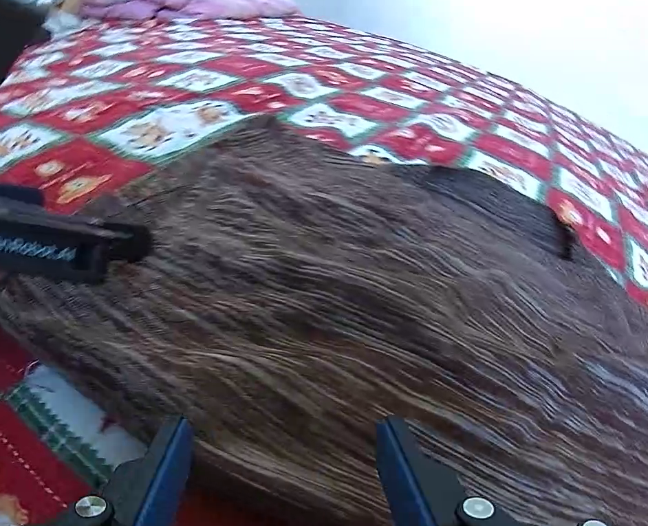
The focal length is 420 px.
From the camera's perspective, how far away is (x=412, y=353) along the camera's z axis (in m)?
0.16

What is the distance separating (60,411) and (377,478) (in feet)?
0.38

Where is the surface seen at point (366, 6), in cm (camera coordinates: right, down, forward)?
(25.4, -136.8, 194.1)

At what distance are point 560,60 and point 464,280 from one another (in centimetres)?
209.3

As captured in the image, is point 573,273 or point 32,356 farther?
point 573,273

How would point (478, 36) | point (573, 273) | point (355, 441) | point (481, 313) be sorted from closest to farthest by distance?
point (355, 441)
point (481, 313)
point (573, 273)
point (478, 36)

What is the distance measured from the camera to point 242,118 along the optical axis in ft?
1.28

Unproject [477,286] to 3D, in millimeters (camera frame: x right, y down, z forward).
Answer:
(77, 10, 200)

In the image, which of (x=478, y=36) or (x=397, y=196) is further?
(x=478, y=36)

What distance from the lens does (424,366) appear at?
15.4 centimetres

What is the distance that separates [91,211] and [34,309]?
79 millimetres

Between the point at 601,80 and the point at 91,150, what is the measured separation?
7.196 ft

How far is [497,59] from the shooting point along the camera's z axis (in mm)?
1805

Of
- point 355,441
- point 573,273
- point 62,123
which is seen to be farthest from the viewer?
point 62,123

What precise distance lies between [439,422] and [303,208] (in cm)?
13.5

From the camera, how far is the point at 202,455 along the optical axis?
0.12 m

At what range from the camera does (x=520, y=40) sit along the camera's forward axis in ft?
5.59

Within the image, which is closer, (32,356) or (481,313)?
(32,356)

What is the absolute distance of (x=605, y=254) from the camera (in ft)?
1.04

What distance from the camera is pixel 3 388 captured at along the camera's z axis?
0.406ft

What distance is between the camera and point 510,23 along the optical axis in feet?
5.53

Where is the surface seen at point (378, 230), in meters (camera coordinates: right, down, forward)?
(0.029, -0.017, 0.222)

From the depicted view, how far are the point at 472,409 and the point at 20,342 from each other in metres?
0.18
